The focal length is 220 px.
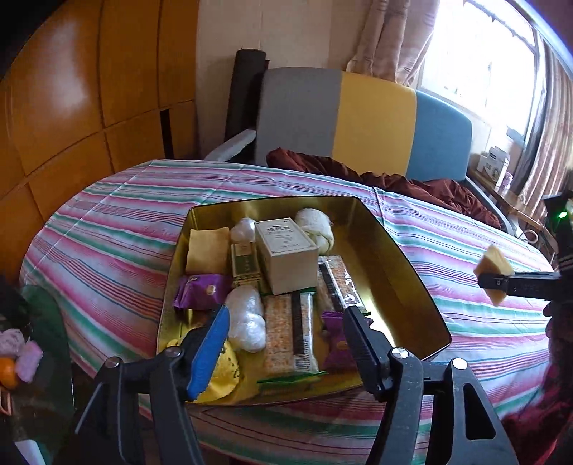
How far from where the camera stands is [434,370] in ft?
0.20

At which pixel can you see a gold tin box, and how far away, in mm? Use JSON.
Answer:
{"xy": [401, 272], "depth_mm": 252}

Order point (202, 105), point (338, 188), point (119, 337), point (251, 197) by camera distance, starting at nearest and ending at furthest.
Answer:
point (119, 337) → point (251, 197) → point (338, 188) → point (202, 105)

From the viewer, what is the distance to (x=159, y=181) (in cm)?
49.2

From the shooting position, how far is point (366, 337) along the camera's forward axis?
0.08m

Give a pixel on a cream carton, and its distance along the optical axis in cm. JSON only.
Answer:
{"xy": [287, 256], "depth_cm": 21.5}

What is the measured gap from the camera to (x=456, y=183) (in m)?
0.59

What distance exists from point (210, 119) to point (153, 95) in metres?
0.48

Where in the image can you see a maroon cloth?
(412, 182)

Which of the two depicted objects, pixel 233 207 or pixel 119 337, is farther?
pixel 233 207

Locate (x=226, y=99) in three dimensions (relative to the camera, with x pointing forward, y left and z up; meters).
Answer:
(1.083, 0.359, 0.922)

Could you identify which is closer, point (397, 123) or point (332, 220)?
point (332, 220)

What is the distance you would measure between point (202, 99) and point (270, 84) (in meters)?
0.55

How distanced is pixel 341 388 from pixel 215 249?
0.718ft

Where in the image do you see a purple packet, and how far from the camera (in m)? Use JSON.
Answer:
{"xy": [337, 343], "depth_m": 0.184}

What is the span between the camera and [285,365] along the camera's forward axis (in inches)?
6.71

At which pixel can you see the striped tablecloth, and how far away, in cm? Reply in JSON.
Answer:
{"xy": [118, 229], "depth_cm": 34.2}

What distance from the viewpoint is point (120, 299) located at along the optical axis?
23.3cm

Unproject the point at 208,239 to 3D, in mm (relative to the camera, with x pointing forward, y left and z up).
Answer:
(282, 101, 15)

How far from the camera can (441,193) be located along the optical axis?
58.7cm

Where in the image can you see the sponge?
(496, 267)

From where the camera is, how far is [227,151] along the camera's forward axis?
2.345 ft

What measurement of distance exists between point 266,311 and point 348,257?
158 mm
